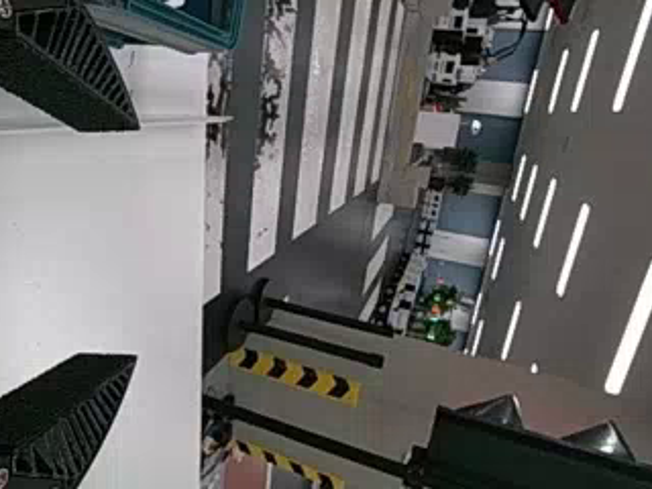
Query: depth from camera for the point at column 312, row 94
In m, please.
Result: 3.096 m
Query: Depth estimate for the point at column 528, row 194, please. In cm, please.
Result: 1003.2 cm
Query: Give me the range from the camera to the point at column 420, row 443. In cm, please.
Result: 238.4 cm
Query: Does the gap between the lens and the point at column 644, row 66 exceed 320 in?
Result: no
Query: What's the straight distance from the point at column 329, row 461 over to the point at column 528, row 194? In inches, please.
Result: 352.2 in
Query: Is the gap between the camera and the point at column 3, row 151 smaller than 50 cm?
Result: yes
